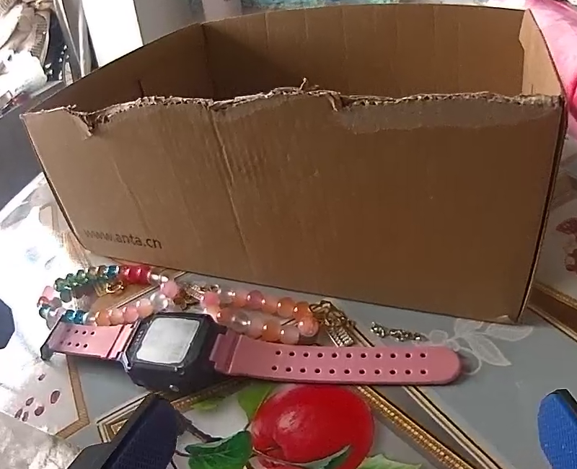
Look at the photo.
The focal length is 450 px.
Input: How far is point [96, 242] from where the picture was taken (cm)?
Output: About 29.0 cm
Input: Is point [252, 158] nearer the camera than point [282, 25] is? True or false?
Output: True
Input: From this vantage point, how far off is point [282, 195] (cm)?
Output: About 20.3 cm
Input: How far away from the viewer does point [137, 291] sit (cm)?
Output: About 26.5 cm
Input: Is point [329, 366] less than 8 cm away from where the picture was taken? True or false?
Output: False
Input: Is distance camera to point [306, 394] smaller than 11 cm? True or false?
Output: False
